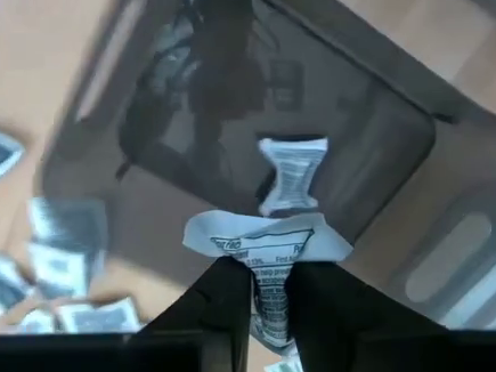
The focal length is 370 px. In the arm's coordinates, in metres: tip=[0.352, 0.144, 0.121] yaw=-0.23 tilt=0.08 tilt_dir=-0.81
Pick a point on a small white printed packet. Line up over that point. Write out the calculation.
Small white printed packet: pixel (263, 241)
Where the gripper would land: (264, 251)
Offset right in the image: about -0.003 m
Offset up in the image: about 0.014 m
Image right, in the arm's axes = (cos(yaw), sin(yaw)) = (cos(-0.23), sin(-0.23)) = (0.974, -0.228)
Image up, in the arm's axes = (-sin(yaw), cos(yaw)) = (0.228, 0.974)
Move = offset right * image right + offset up * image up = -0.003 * (0.974, -0.228) + 0.014 * (0.228, 0.974) = (0.000, 0.014) m
Goal = tip + move = (0.352, 0.144) + (0.000, 0.014) = (0.352, 0.158) m
Distance to move = sqrt(0.000^2 + 0.014^2) = 0.014 m
Lined up already (within 0.02 m)? 0.014 < 0.02, so yes
